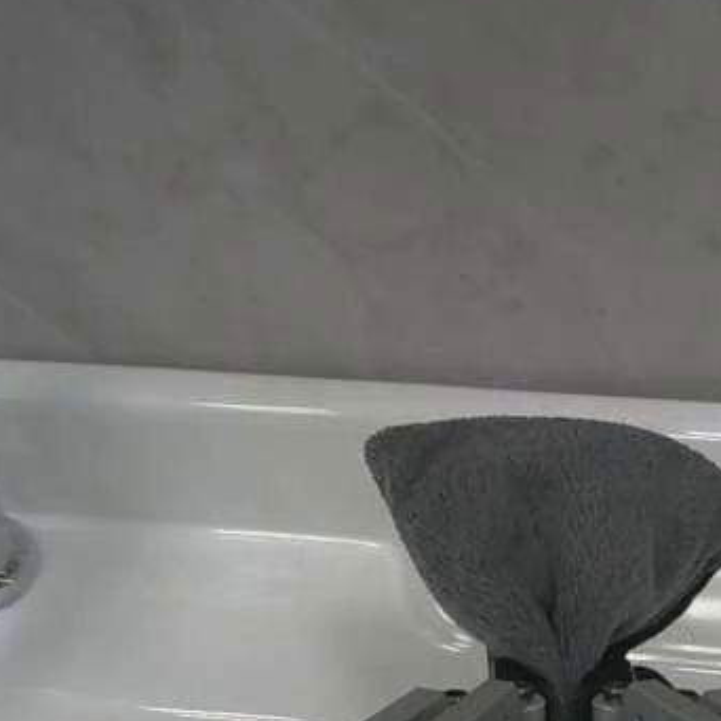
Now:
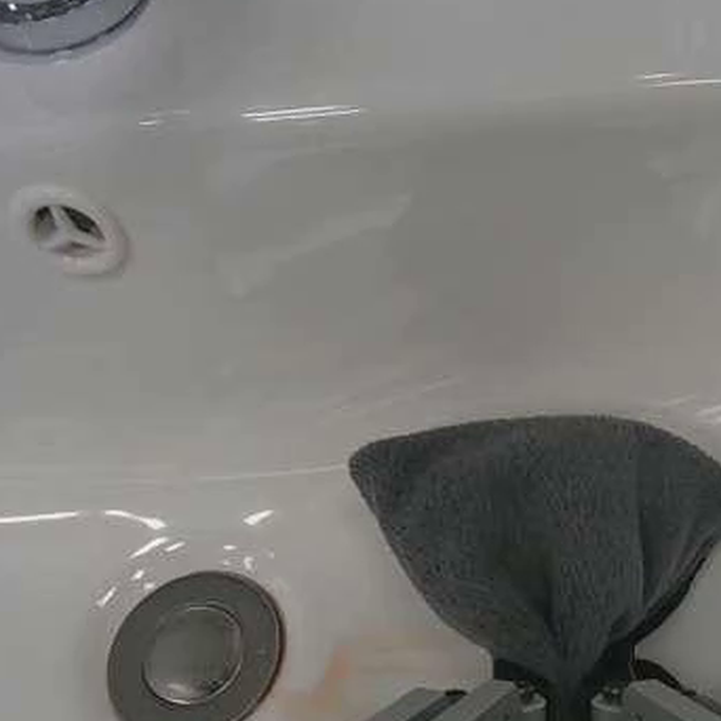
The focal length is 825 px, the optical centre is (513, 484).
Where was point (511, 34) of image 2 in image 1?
[241, 667]
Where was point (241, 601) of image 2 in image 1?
out of view
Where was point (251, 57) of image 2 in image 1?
[70, 651]
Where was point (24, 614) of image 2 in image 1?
out of view
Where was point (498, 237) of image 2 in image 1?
out of view
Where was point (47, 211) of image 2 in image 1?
out of view
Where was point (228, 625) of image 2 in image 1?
out of view
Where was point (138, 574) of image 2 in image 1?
out of view
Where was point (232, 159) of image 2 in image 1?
out of view
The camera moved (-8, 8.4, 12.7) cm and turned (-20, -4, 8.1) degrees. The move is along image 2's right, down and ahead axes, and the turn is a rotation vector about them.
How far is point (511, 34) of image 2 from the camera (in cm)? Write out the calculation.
In image 1: (241, 667)
Lens distortion: small
Corrected for the turn = (241, 667) rotated by (20, 4, -8.1) degrees = (316, 407)
Parallax in y = 407 - 34 = 373 px
Pixels from centre = 407 - 484 = -77 px
Depth = (focal length · move down - pixels from centre · move ahead) / parallax = (825 · 8.4 - (-77) · 12.7) / 373 = (6930 - (-977.9)) / 373 = 7907.9 / 373 = 21.2 cm
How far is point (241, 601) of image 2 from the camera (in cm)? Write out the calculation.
In image 1: out of view, so can't triangulate
Depth ≈ 28.2 cm
